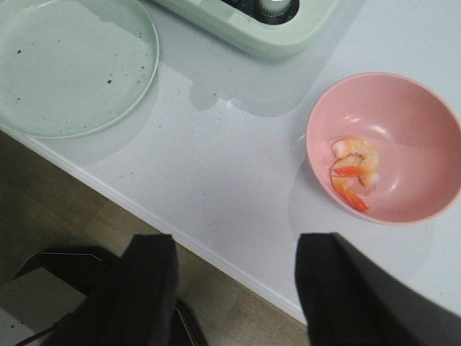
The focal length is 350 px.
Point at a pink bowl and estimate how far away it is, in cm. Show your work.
Location: (387, 109)
Opposite edges: (383, 73), (383, 223)
Size in the image = 223 − 73 = 150 px
Actual size ≈ 13.1 cm
Depth = focal length × actual size ÷ size in the image = 350 × 13.1 ÷ 150 = 30.6 cm
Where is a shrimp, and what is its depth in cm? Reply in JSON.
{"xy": [353, 145], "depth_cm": 33.9}
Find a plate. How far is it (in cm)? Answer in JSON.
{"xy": [79, 59], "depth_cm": 37.1}
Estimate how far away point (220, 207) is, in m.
0.333
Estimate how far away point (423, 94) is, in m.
0.313
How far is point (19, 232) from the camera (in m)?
1.076
